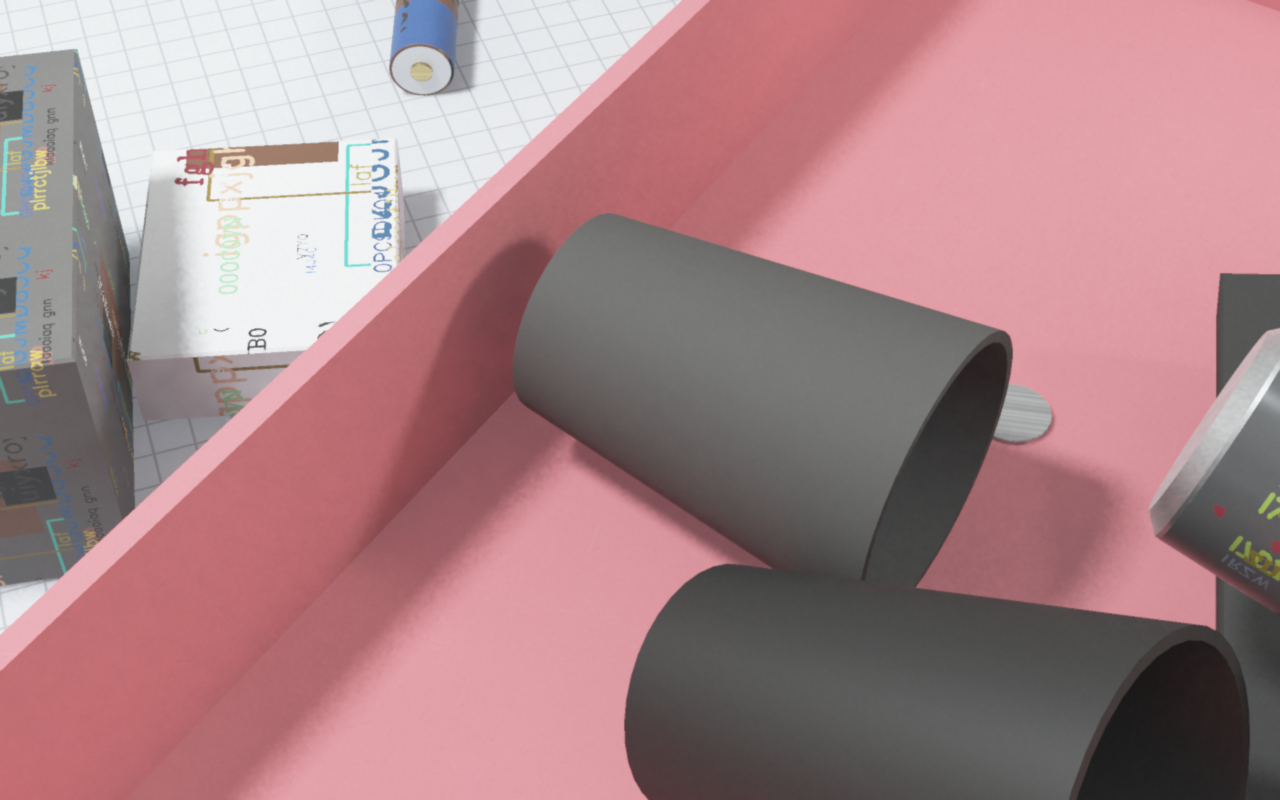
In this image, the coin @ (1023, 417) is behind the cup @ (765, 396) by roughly 8.5 cm.
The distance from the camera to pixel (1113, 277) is 58.1 cm.
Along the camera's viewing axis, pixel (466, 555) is 50.9 cm out.
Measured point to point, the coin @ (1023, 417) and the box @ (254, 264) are 21.8 cm apart.
